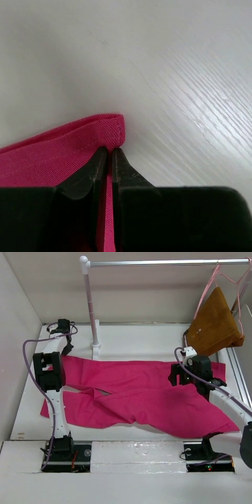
Q1. Taking 6.6 cm as the threshold, is the trousers at column 29, row 162 beyond it from the camera? Return a boolean.
A1. true

Q2. Taking 4 cm as the threshold, is the spot at pixel column 88, row 187 beyond it from the camera? Return a boolean.
A2. true

Q3. Taking 6 cm as the threshold, is the spot at pixel column 131, row 25 beyond it from the camera? Return a boolean.
A3. true

Q4. Taking 9 cm as the threshold, is the spot at pixel column 167, row 141 beyond it from the camera? Return a boolean.
A4. true

Q5. Taking 9 cm as the threshold, is the spot at pixel column 232, row 40 beyond it from the camera? Return a boolean.
A5. true

